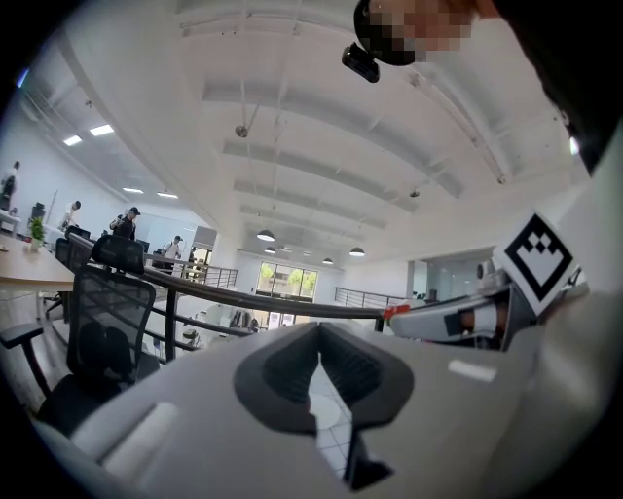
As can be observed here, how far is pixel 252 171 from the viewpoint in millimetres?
3399

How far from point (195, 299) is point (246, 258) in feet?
10.894

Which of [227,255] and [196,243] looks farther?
[227,255]

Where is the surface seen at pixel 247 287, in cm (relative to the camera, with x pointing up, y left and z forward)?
(-183.2, 312.5, 643.4)

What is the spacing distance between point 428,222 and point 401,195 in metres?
1.392

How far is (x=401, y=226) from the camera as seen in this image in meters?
4.755

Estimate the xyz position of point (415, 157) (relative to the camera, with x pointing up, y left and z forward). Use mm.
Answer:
(1801, -1978, 2269)

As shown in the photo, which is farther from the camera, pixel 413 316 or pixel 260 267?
pixel 260 267

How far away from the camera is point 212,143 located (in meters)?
2.383

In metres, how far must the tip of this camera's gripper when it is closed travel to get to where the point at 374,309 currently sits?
1.028

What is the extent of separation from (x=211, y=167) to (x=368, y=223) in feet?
16.684

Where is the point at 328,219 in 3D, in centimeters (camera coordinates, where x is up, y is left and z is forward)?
(112.7, -54.8, 554.9)

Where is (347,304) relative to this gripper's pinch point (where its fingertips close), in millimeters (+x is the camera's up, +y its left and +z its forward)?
(-2325, -1393, 5871)

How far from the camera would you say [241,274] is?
638.6 centimetres

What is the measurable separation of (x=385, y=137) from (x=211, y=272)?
237.40 inches

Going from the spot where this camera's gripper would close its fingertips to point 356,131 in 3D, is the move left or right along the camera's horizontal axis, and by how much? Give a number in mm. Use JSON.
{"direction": "right", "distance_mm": 682}

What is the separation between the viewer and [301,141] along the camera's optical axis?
262.3cm

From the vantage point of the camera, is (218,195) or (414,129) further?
(218,195)

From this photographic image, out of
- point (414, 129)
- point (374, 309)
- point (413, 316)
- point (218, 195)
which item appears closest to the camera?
point (413, 316)

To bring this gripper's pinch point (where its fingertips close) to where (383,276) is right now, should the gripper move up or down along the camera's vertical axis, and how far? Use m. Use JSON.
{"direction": "down", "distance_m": 0.954}

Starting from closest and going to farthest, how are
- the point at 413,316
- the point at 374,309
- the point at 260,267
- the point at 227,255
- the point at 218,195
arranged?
1. the point at 413,316
2. the point at 374,309
3. the point at 218,195
4. the point at 227,255
5. the point at 260,267

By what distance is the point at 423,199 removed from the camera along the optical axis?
3.498m

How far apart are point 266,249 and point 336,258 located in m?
3.330

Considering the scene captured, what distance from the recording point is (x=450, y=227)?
127.66 inches

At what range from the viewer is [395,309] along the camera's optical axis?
6.18 inches

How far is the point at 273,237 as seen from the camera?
4071 millimetres

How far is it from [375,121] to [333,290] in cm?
624.3
